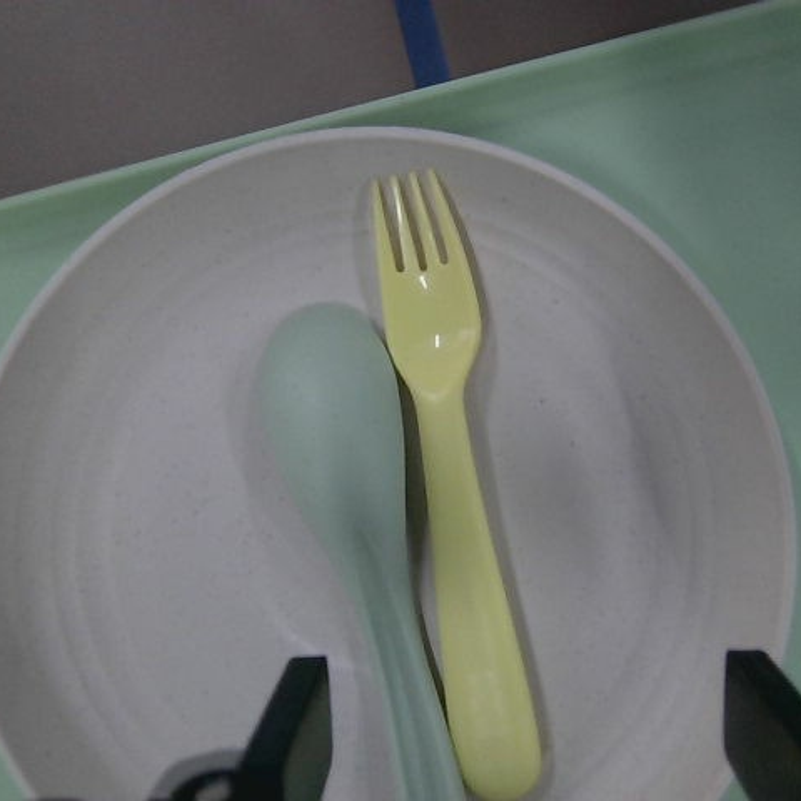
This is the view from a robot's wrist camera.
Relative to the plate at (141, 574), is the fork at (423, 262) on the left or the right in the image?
Right
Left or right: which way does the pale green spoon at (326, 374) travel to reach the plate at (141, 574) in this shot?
Left
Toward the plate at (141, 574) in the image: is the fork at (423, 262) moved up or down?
Down
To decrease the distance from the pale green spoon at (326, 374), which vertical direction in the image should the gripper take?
Up
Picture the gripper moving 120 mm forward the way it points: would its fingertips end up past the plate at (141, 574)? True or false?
True
